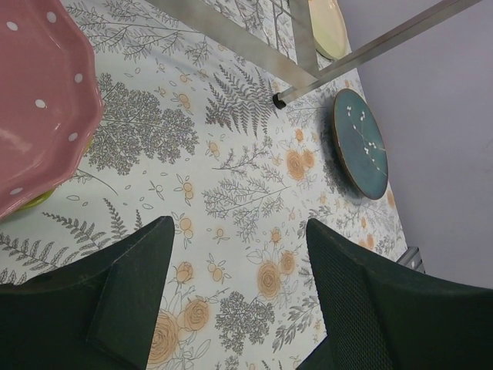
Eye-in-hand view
> Sweeping your eyes across from the left edge, would the pink dotted plate near (39, 99) be seen after or before the midpoint?
before
> To reach the pink dotted plate near (39, 99) from the image centre, should the gripper move away from or towards the image's left edge?
towards
